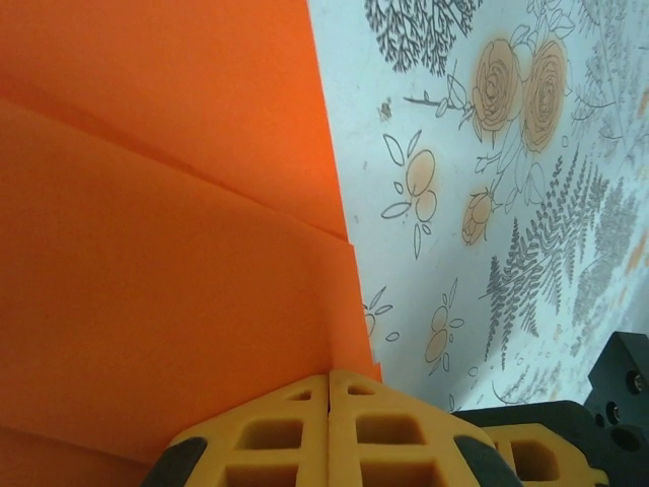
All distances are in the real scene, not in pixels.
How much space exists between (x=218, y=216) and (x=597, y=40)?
19.2cm

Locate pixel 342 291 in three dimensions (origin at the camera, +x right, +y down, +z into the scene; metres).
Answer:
(0.005, 0.010, 0.087)

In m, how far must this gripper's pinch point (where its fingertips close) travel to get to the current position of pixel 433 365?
0.055

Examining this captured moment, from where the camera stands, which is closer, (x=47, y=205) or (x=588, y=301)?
(x=47, y=205)

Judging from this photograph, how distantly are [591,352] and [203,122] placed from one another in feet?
1.333

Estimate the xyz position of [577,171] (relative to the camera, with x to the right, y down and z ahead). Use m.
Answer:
(0.127, -0.035, 0.195)

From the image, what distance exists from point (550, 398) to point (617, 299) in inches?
6.67

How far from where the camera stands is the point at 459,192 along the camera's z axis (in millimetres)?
118

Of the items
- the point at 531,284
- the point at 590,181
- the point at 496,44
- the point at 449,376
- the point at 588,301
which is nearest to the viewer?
the point at 496,44

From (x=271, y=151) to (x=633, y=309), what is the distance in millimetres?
581

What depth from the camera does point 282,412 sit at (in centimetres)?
7.2

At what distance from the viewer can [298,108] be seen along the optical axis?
2.71 inches

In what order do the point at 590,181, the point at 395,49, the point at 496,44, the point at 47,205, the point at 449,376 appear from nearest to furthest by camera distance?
the point at 47,205
the point at 395,49
the point at 496,44
the point at 449,376
the point at 590,181

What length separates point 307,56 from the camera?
2.67 inches

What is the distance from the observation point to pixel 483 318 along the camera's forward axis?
0.506ft

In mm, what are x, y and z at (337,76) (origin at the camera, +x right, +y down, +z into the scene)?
(3, -32, 76)

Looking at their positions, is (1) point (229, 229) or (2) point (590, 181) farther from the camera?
(2) point (590, 181)

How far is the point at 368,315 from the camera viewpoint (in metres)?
0.101

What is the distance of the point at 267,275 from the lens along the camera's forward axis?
73mm

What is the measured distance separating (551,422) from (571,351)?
219 millimetres

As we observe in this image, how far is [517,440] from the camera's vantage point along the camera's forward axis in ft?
0.346

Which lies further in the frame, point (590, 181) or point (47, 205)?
point (590, 181)

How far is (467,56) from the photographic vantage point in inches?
4.11

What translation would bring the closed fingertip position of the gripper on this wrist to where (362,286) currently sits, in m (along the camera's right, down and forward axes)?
(0.008, -0.025, 0.003)

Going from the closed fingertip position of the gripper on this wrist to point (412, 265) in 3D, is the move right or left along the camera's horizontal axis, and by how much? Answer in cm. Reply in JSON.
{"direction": "right", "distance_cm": 2.3}

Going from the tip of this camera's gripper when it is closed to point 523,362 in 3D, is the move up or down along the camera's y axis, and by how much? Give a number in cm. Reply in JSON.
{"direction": "down", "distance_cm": 2.8}

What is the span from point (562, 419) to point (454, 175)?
7.3 centimetres
